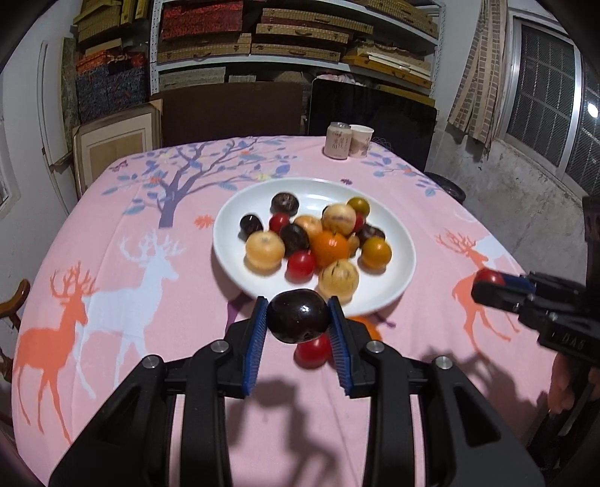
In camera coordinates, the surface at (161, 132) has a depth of 102.3 centimeters.
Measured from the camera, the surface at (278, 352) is 19.8 centimeters away.
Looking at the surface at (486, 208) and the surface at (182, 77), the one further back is the surface at (486, 208).
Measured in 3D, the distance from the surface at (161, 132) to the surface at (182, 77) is 34.9 centimeters.
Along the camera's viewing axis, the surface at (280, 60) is 99.6 centimeters out.
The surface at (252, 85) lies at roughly 105.3 centimeters from the camera.
